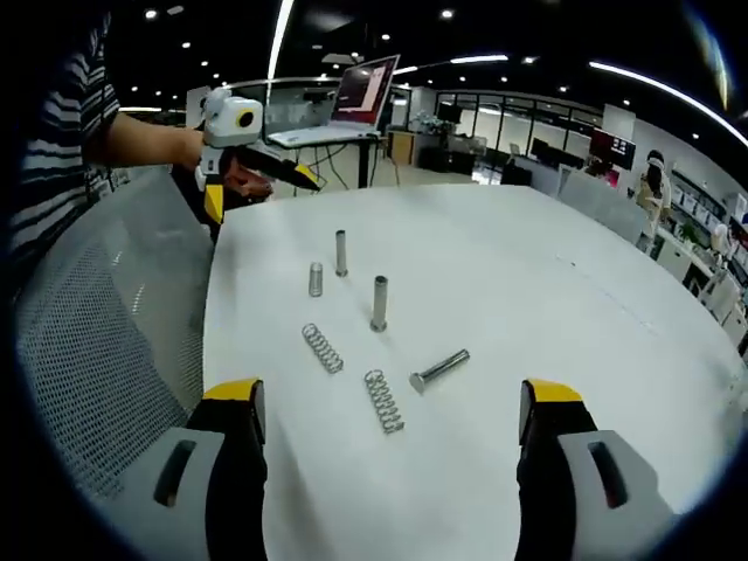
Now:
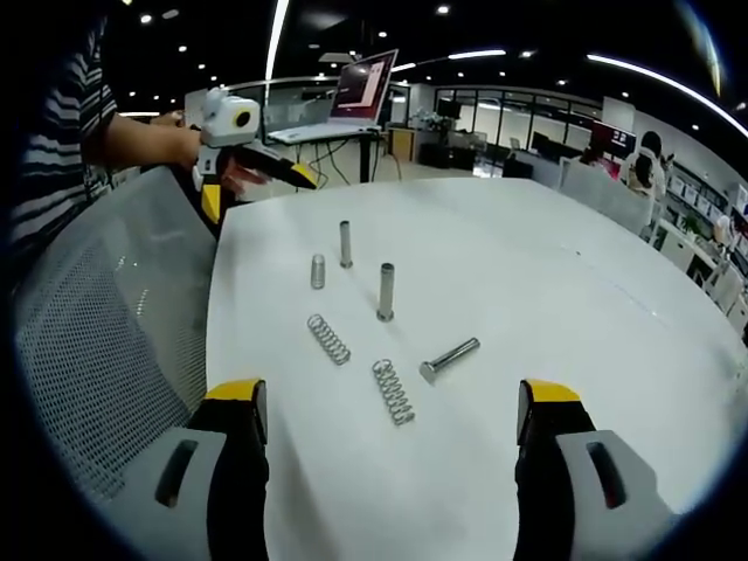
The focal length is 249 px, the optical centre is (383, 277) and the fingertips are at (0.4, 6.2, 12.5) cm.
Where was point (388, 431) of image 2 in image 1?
[379, 439]
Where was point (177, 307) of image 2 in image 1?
[175, 308]
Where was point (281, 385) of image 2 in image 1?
[278, 391]
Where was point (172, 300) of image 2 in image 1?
[170, 301]
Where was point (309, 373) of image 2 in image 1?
[303, 381]
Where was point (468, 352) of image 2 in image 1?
[458, 364]
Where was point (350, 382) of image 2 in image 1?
[342, 391]
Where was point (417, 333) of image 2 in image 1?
[410, 343]
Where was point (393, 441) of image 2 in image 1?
[384, 448]
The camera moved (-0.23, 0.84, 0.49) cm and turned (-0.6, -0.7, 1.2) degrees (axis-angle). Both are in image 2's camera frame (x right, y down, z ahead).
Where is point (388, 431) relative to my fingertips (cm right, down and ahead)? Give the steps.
In image 1: (379, 439)
Lens distortion: too large to triangulate
Estimated depth ≈ 14.6 cm
Right of the camera ≈ 0.3 cm
Down from the camera ≈ 10.5 cm
From the fingertips = (right, down, depth) - fingertips = (0.3, 10.5, 14.6) - (0.4, 6.2, 12.5) = (-0.1, 4.3, 2.1) cm
Would closing now pinch that exact spot? no
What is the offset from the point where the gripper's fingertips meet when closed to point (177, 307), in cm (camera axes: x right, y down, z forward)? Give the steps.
In image 1: (175, 308)
Lens distortion: too large to triangulate
Estimated depth ≈ 21.2 cm
Right of the camera ≈ -23.9 cm
Down from the camera ≈ 3.5 cm
From the fingertips = (right, down, depth) - fingertips = (-23.9, 3.5, 21.2) - (0.4, 6.2, 12.5) = (-24.3, -2.7, 8.7) cm
Would closing now pinch that exact spot? no
